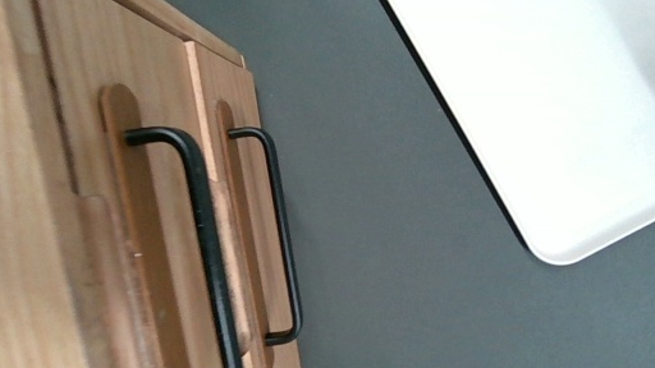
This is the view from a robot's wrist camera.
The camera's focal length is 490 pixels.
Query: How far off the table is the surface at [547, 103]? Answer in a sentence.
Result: It's 0.000 m up.
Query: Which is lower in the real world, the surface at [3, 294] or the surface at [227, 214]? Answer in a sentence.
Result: It's the surface at [227, 214].
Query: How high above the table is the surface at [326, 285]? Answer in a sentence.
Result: It's 0.000 m up.
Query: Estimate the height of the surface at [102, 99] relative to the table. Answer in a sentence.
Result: It's 0.288 m up.
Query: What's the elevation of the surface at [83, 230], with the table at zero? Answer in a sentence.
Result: Its height is 0.320 m.
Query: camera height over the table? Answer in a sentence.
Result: It's 0.492 m up.
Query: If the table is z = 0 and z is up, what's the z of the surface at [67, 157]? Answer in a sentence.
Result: Its height is 0.319 m.
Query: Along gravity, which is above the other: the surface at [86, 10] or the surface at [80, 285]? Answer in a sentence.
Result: The surface at [80, 285] is higher.
